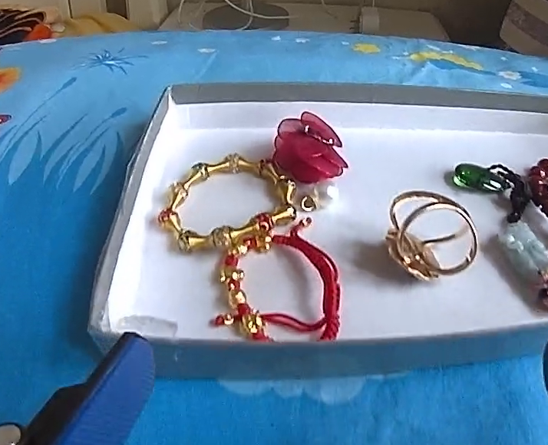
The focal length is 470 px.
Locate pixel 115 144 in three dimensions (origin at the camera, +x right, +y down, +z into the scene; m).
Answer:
(-0.100, -0.047, 0.283)

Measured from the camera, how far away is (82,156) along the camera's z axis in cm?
27.4

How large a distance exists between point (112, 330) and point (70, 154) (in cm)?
15.9

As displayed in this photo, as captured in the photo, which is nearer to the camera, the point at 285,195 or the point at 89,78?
the point at 285,195

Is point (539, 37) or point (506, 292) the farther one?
point (539, 37)

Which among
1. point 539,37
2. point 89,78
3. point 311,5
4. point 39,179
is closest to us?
point 39,179

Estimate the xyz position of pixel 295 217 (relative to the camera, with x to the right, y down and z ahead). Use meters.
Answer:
(0.010, -0.002, 0.227)

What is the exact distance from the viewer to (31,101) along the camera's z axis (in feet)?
1.027

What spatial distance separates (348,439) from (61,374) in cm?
11.8

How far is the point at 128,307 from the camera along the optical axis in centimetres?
19.4

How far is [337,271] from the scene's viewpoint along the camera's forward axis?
0.210 metres

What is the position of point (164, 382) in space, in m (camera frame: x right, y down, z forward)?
(-0.045, 0.063, 0.177)

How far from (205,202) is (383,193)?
93 millimetres

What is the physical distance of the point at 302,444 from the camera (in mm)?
159

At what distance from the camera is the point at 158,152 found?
0.827 ft

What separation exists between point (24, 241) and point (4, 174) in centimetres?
6.6

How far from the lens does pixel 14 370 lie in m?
0.177

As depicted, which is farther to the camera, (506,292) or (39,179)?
(39,179)

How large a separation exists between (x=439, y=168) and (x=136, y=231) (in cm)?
17.0

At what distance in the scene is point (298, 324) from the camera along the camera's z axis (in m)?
0.188

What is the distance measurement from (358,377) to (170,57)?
280 millimetres

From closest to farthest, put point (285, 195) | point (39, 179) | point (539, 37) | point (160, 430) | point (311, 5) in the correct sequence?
point (160, 430), point (285, 195), point (39, 179), point (539, 37), point (311, 5)

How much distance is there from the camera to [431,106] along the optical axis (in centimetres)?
27.7
